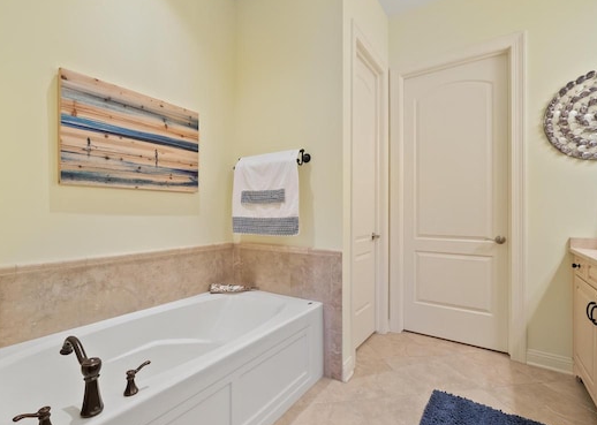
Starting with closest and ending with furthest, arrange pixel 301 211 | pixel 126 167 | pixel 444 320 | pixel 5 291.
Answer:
pixel 5 291, pixel 126 167, pixel 301 211, pixel 444 320

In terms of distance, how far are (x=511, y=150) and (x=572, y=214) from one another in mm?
553

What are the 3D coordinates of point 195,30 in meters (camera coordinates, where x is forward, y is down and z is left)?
(2.15, -1.28, 0.72)

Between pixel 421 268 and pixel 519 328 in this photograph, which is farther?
pixel 421 268

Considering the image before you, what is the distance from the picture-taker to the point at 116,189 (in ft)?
5.69

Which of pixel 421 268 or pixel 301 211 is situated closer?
pixel 301 211

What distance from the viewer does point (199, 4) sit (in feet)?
7.16

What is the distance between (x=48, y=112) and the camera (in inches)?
58.4

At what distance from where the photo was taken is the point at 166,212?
1985 millimetres

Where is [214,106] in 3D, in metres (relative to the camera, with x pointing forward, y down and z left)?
(2.30, -0.79, 0.63)

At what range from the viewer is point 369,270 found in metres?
2.50

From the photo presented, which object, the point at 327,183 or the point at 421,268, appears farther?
the point at 421,268

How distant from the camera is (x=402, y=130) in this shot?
2.62m

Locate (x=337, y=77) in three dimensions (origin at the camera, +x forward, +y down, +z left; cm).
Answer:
(193, -85, -24)

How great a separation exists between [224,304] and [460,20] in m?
2.76

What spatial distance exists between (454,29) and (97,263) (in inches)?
116

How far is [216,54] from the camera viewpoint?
91.1 inches

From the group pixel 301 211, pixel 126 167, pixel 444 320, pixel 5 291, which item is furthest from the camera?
pixel 444 320

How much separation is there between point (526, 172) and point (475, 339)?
51.0 inches

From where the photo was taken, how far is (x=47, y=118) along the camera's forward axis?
1481 millimetres

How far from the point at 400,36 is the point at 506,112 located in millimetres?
1081

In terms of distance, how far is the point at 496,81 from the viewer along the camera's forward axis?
2.27 meters

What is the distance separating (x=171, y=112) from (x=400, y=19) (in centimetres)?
206
